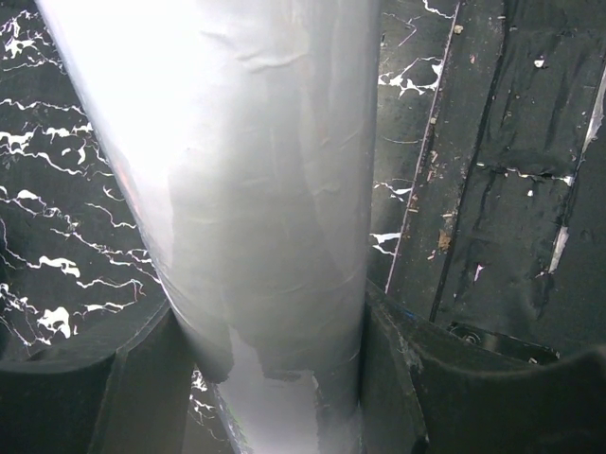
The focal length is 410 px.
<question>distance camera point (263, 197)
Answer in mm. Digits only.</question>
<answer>69</answer>
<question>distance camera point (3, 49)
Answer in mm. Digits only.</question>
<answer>417</answer>
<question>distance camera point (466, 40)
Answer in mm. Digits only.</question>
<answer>306</answer>
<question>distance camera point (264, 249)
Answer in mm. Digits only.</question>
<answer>75</answer>
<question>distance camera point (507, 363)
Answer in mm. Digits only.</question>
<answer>72</answer>
